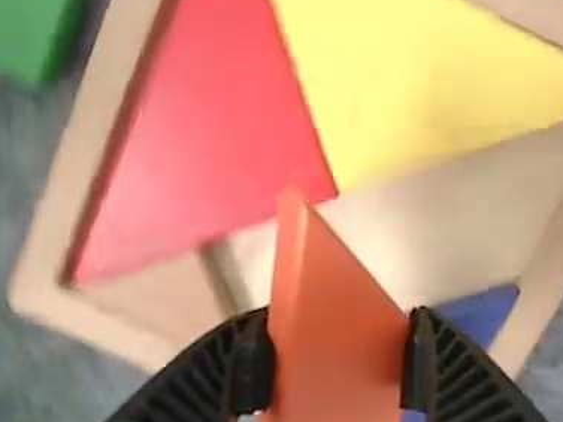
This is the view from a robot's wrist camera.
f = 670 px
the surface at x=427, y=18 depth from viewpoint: 5.7 in
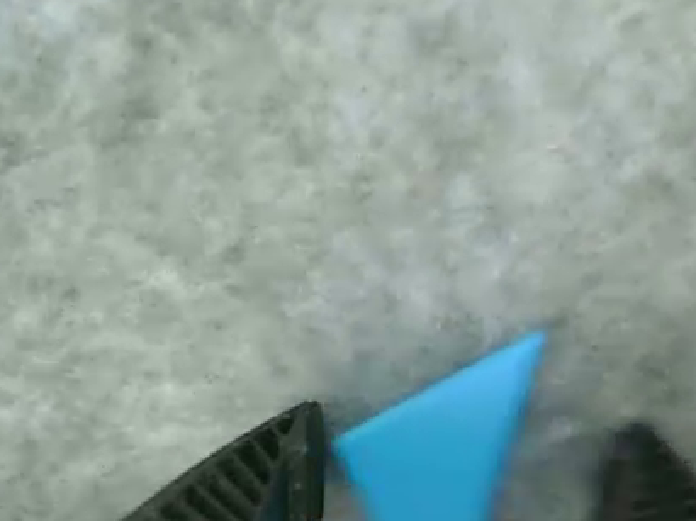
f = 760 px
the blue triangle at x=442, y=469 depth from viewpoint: 4.3 in
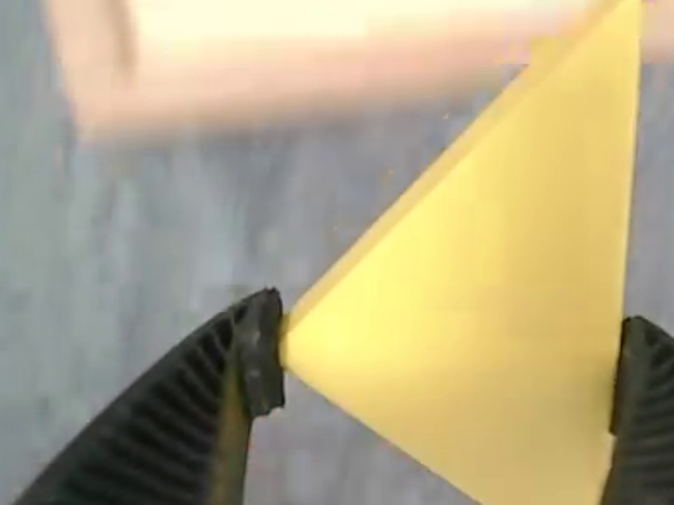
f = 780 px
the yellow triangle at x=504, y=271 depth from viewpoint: 4.4 in
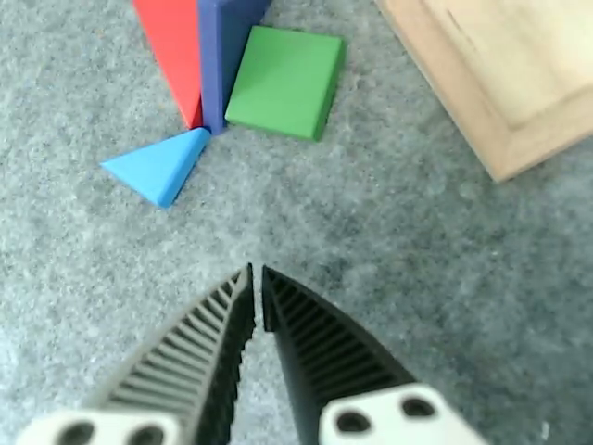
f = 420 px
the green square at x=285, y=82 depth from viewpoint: 5.8 in
